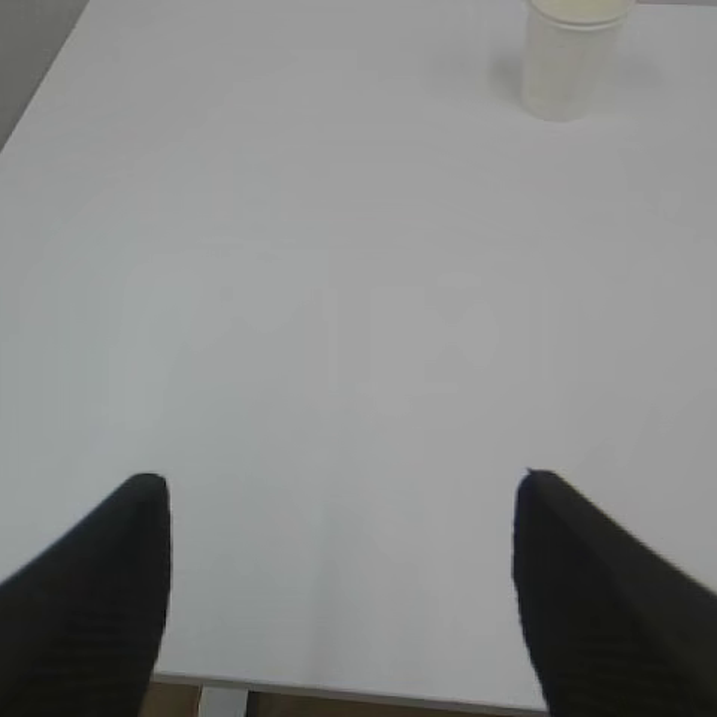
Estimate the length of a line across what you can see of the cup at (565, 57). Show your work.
Physical size ≈ 5.7 cm
Edge pixels: (524, 54), (607, 62)
Apparent size = √((607 − 524)² + (62 − 54)²) = 83 px
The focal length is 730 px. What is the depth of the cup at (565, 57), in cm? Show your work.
Depth = focal length × physical size / apparent size = 730 × 5.7 / 83 = 50.1 cm
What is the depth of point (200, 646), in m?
0.324
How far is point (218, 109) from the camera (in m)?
0.570
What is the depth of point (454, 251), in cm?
46.8
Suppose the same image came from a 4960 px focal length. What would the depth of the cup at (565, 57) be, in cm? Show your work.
Depth = focal length × physical size / apparent size = 4960 × 5.7 / 83 = 340.6 cm
